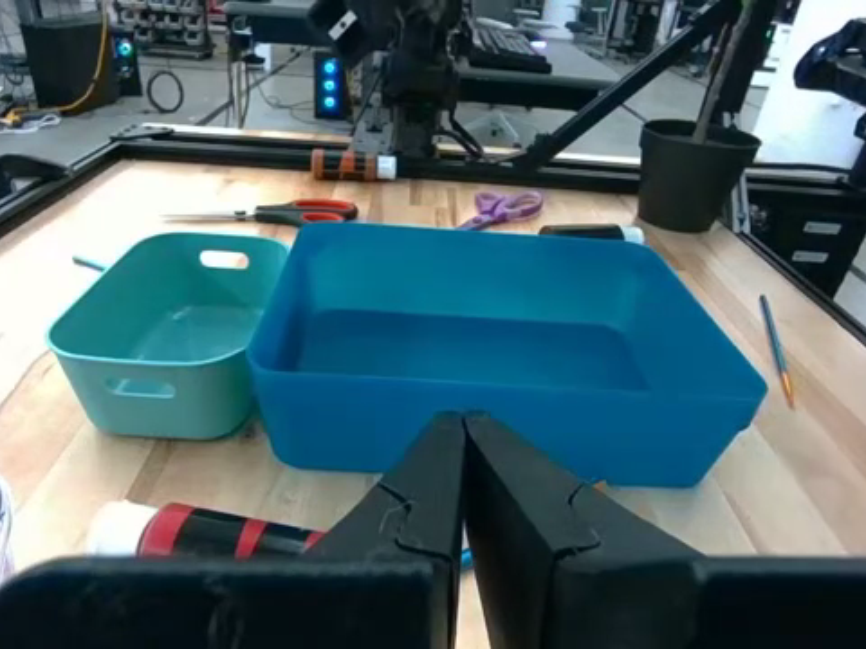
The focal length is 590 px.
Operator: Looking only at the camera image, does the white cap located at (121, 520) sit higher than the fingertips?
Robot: no
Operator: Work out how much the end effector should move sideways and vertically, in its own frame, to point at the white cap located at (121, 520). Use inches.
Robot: 5.0in left, 3.9in down
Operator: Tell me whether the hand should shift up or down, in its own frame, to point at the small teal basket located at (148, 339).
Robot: down
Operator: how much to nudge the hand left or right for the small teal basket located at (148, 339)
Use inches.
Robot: 7.2in left
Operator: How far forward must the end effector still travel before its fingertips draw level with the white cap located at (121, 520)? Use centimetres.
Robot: 9.9cm
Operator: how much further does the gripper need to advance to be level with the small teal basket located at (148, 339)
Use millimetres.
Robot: 263mm
